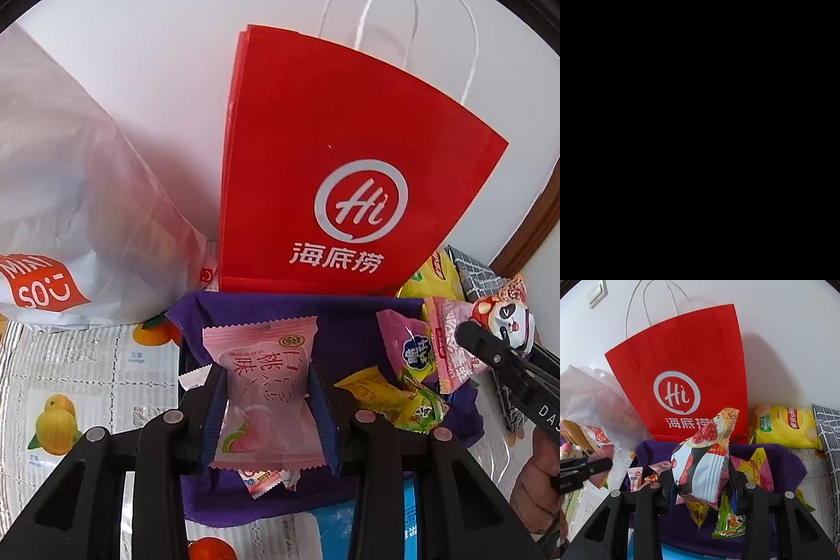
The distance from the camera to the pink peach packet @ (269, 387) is 10.9 cm.
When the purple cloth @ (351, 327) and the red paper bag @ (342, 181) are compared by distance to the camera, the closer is the red paper bag.
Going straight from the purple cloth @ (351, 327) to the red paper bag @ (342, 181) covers 18.2 cm.
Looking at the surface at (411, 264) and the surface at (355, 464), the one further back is the surface at (411, 264).
